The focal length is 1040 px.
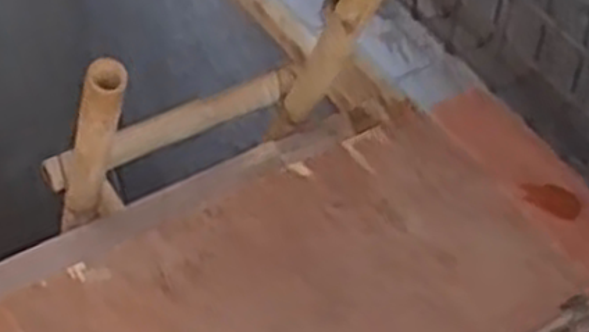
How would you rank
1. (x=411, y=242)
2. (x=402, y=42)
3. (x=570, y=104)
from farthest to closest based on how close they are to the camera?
(x=402, y=42) > (x=570, y=104) > (x=411, y=242)

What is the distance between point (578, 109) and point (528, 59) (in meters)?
0.15

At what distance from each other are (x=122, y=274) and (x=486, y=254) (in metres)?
0.61

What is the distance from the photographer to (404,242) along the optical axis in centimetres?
165.6

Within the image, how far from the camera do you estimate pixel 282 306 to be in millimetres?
1613

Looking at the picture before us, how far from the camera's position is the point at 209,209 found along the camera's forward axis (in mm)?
1702

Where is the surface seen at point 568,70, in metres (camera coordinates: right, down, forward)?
(0.486, -0.170, 1.832)

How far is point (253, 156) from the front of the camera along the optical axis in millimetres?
2101

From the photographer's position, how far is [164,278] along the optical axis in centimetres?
161.8

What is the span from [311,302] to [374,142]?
321 mm

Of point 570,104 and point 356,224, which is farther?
point 570,104

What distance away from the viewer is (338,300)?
1.62 metres

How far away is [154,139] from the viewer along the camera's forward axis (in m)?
2.02

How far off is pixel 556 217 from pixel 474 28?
0.47 meters

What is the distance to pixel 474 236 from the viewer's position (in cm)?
176.6

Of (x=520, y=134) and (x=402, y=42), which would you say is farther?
(x=402, y=42)

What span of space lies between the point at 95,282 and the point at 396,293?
0.46 m

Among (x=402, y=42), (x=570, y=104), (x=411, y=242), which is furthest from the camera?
(x=402, y=42)

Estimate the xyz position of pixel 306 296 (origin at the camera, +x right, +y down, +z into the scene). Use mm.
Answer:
(19, 202, 1621)

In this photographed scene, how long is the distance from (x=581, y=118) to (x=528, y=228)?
23.9 cm

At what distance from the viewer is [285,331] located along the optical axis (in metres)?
1.59

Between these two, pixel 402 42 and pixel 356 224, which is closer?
pixel 356 224

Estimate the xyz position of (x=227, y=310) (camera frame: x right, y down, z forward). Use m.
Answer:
(-0.103, 0.221, 1.605)
